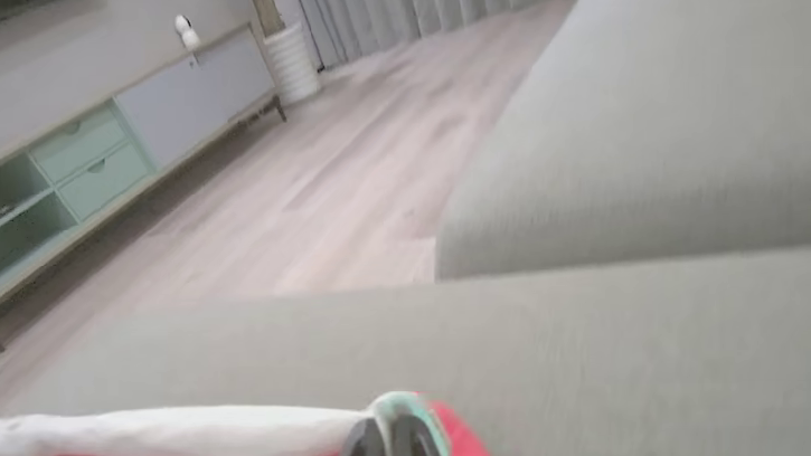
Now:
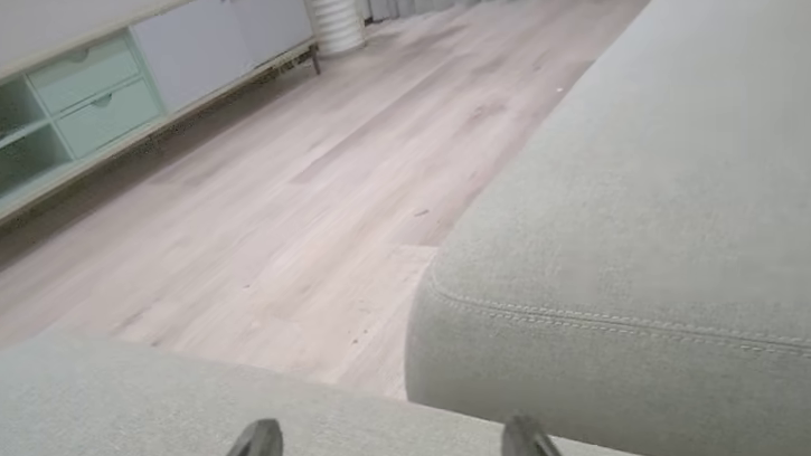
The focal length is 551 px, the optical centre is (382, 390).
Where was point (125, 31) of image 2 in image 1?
[111, 102]
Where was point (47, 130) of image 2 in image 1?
[52, 198]
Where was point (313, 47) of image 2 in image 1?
[276, 98]
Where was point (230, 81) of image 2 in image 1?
[208, 135]
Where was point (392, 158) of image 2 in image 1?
[371, 176]
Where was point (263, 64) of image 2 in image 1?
[235, 116]
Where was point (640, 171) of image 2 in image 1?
[594, 109]
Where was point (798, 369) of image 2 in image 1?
[729, 205]
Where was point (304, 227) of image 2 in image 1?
[305, 244]
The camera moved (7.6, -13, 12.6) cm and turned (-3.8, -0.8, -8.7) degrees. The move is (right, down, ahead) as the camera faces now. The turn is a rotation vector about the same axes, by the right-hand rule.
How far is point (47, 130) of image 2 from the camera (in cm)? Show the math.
In image 1: (52, 198)
Lens distortion: small
Corrected for the turn = (52, 198) rotated by (3.8, 0.8, 8.7) degrees = (89, 109)
Shift in x = 89 − 47 = 42 px
Pixels from centre = 89 − 382 = -293 px
Depth = (focal length × move right − pixels from centre × move ahead) ÷ shift = (551 × 7.6 − (-293) × 12.6) ÷ 42 = (4187.6 − (-3691.8)) ÷ 42 = 7879.4 ÷ 42 = 187.6 cm
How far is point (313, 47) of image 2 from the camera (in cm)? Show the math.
In image 1: (276, 98)
Lens distortion: small
Corrected for the turn = (276, 98) rotated by (3.8, 0.8, 8.7) degrees = (330, 37)
Shift in x = 330 − 313 = 17 px
Pixels from centre = 330 − 382 = -52 px
Depth = (focal length × move right − pixels from centre × move ahead) ÷ shift = (551 × 7.6 − (-52) × 12.6) ÷ 17 = (4187.6 − (-655.2)) ÷ 17 = 4842.8 ÷ 17 = 284.9 cm
